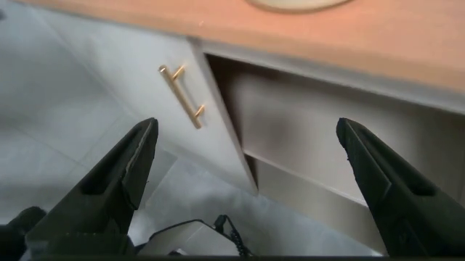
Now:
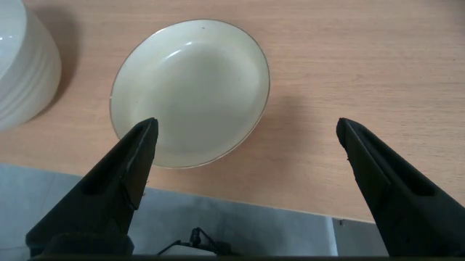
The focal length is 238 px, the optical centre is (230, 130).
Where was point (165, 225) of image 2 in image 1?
[190, 207]
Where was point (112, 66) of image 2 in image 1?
out of view
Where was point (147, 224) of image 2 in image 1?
[174, 200]
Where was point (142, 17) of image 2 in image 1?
out of view
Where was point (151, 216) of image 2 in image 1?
[181, 194]
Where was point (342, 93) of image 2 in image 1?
out of view
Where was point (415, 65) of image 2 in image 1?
out of view
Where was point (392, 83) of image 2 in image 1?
out of view
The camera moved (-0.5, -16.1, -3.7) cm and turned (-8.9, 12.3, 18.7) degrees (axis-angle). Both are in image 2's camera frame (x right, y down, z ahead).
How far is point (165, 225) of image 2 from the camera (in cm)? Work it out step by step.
Match in image 1: (190, 207)
Lens distortion: small
With the camera's turn undone = (190, 207) rotated by (8.9, -12.3, -18.7) degrees = (160, 188)
Parallax in y = 188 − 225 = -37 px
Pixels from centre = 188 − 130 = 58 px
Depth = (focal length × move down − pixels from centre × move ahead) ÷ parallax = (238 × (-16.1) − 58 × (-3.7)) ÷ (-37) = (-3831.8 − (-214.6)) ÷ (-37) = -3617.2 ÷ (-37) = 97.8 cm
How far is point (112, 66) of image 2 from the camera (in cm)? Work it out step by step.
Match in image 1: out of view, so can't triangulate
Depth by eye ≈ 28.4 cm
